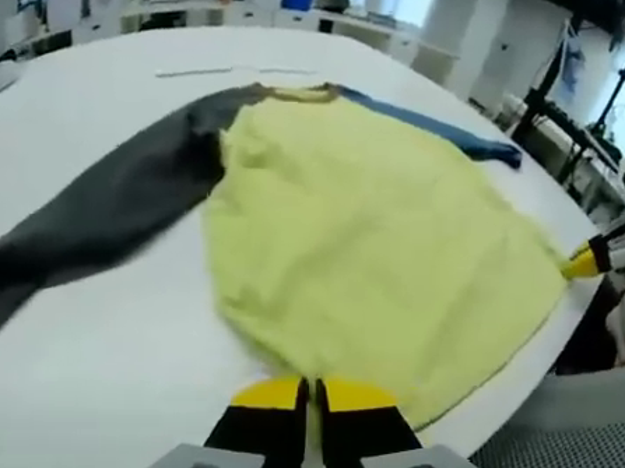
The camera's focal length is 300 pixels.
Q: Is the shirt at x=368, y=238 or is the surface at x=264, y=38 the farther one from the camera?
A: surface at x=264, y=38
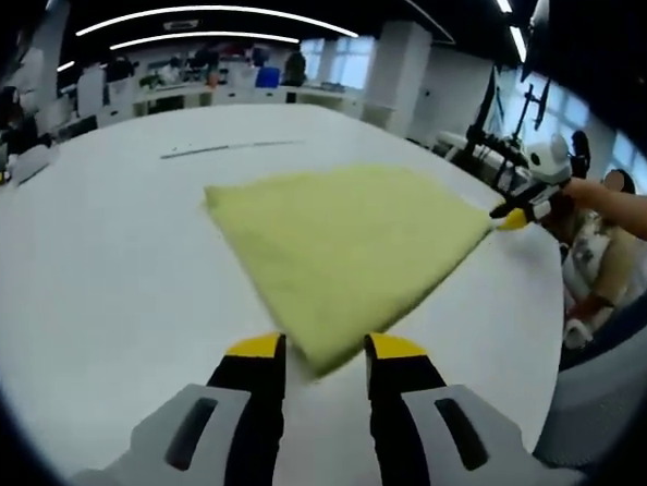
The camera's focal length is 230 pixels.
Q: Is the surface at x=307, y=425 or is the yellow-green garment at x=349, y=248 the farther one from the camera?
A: yellow-green garment at x=349, y=248
